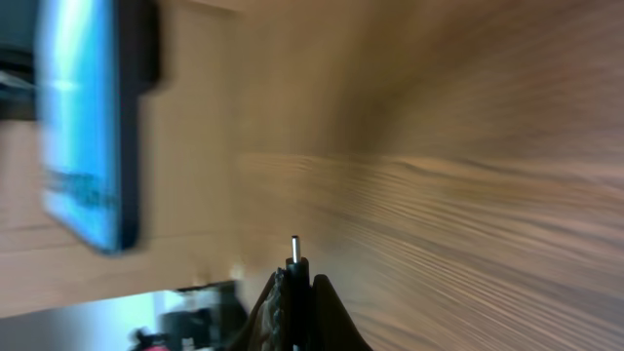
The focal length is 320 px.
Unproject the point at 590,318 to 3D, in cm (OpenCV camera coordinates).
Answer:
(15.5, 8.0, 17.3)

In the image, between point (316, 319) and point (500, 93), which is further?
point (500, 93)

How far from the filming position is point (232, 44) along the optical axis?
0.849 meters

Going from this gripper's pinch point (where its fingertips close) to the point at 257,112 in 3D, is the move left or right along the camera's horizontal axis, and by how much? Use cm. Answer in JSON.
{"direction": "left", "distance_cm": 11.0}

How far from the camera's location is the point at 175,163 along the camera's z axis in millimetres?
855

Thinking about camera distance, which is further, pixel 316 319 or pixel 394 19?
pixel 394 19

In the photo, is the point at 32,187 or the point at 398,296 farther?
the point at 32,187

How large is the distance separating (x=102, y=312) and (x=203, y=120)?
126.28 inches

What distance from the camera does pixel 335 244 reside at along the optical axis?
41.1 cm

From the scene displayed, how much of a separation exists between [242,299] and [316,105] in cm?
65.2

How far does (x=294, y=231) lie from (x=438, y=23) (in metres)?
0.373

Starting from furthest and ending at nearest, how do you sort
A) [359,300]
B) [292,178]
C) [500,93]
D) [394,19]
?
[292,178], [359,300], [394,19], [500,93]

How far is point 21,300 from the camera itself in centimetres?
75.7

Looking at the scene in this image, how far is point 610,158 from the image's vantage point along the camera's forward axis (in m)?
0.162

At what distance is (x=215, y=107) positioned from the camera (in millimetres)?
875

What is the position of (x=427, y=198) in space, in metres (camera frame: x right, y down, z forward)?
(0.101, 0.021, 0.271)

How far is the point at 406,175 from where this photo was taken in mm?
293

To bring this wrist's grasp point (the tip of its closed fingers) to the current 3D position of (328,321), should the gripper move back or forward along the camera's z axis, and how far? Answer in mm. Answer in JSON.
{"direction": "back", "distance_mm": 30}

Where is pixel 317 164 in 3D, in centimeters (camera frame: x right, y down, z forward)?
(1.1, -1.4, 44.8)

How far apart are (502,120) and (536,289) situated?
0.360 feet

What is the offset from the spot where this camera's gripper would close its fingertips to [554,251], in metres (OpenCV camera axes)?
(0.146, 0.011, 0.092)

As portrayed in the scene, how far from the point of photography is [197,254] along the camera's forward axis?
897 millimetres

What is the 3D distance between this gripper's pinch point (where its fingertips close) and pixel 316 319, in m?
0.028

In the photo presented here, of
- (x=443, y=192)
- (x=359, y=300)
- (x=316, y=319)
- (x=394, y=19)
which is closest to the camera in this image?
(x=316, y=319)

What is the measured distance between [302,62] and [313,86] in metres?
0.054

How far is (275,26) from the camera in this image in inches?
22.31
